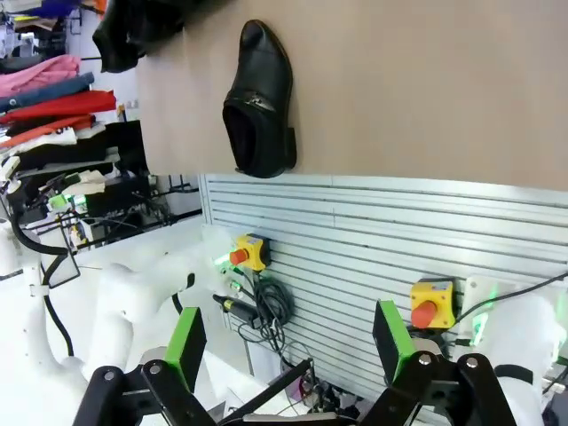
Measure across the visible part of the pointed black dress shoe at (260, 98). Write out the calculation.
Real size ≈ 10.0 cm
Edge pixels: (225, 100), (289, 97)
Size in the image = √((289 - 225)² + (100 - 97)²) = 64 px
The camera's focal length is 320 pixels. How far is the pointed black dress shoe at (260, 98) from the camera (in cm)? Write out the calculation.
Distance from the camera = focal length · real size / size in the image = 320 · 10.0 / 64 = 50.0 cm
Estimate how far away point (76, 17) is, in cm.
366.5
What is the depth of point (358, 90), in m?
0.42
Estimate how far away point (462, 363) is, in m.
0.09
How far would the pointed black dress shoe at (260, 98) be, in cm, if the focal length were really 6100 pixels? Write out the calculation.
Distance from the camera = focal length · real size / size in the image = 6100 · 10.0 / 64 = 953.1 cm
